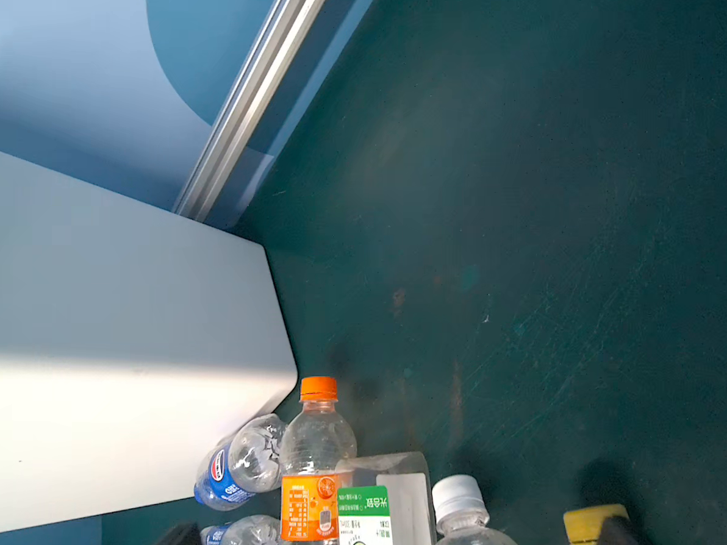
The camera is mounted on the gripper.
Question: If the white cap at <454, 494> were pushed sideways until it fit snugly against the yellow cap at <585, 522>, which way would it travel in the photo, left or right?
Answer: right

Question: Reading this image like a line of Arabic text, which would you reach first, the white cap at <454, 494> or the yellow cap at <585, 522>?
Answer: the yellow cap

